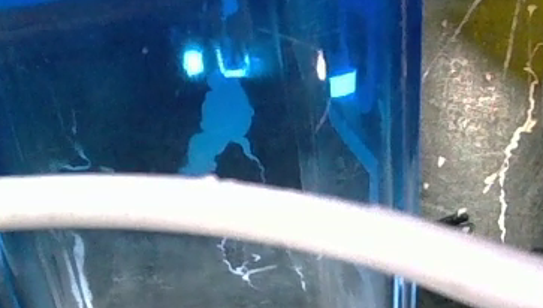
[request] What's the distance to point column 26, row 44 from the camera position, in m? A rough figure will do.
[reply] 0.10 m
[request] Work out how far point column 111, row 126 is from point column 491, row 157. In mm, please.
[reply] 90 mm
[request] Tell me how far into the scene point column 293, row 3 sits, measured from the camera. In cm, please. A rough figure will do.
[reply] 10 cm
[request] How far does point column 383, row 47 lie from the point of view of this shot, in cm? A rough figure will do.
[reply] 11 cm
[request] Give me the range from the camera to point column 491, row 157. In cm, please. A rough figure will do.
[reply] 15 cm
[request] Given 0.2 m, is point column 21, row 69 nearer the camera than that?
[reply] yes
